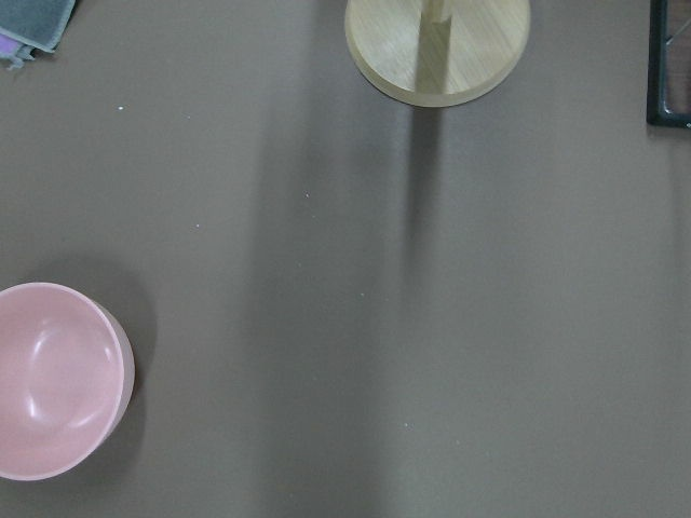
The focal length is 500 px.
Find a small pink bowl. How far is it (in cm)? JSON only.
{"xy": [66, 351], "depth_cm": 40.0}
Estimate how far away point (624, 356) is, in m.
0.369
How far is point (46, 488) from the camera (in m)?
0.392
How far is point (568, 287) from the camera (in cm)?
37.9
